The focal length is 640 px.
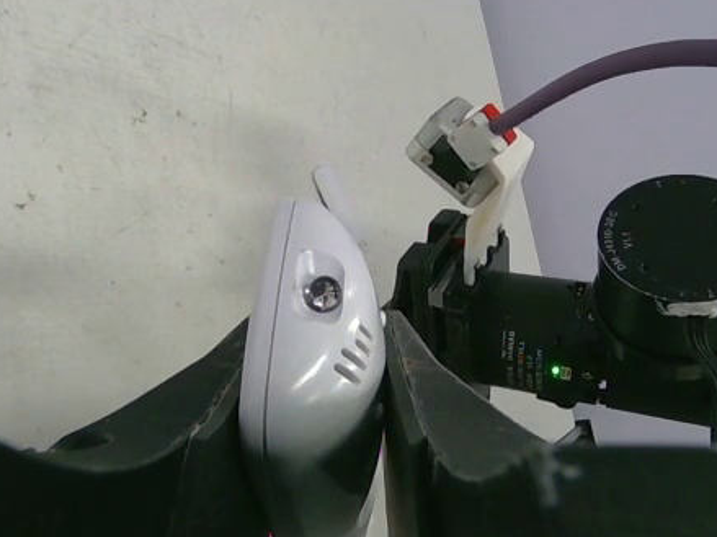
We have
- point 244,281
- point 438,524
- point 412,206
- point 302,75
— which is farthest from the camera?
point 412,206

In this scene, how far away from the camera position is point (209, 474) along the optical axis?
81mm

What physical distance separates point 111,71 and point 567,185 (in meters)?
0.68

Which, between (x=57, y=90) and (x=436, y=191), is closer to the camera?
(x=57, y=90)

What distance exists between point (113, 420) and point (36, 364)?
0.18m

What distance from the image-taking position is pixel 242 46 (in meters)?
0.39

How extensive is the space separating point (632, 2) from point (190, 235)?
0.74 meters

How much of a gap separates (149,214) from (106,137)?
0.128ft

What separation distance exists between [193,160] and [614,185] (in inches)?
25.26

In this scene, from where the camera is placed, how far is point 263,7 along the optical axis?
41.8 centimetres

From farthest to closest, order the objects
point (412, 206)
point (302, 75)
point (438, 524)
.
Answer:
point (412, 206)
point (302, 75)
point (438, 524)

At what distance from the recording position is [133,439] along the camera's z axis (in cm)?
7.5

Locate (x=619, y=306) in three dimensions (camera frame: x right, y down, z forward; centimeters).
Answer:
(9.5, 1.4, 23.5)

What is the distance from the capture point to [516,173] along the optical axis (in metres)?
0.28

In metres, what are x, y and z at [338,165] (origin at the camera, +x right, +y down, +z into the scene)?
(-0.014, -0.073, 0.455)

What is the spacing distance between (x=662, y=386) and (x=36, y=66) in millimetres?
292

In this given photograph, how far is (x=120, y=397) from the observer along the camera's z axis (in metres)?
0.26

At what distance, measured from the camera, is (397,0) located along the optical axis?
62.7 cm

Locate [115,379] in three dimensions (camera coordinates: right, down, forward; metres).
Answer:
(-0.100, 0.045, 0.263)

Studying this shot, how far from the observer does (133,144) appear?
0.30 metres

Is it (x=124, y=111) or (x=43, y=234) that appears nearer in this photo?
(x=43, y=234)

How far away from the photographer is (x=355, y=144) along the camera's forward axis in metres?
0.48

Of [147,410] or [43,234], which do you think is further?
[43,234]
